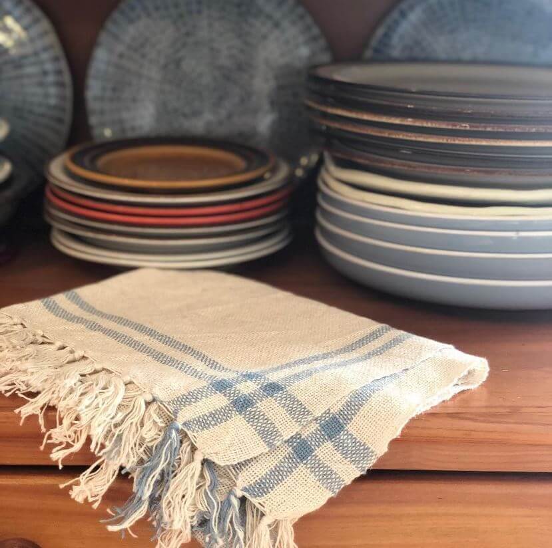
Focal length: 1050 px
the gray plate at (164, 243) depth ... 89.2 cm.
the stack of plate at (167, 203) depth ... 88.5 cm.
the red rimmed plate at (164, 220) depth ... 88.4 cm.
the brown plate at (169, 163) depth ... 98.2 cm.
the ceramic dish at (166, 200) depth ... 88.0 cm.
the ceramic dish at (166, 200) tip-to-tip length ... 20.7 cm.
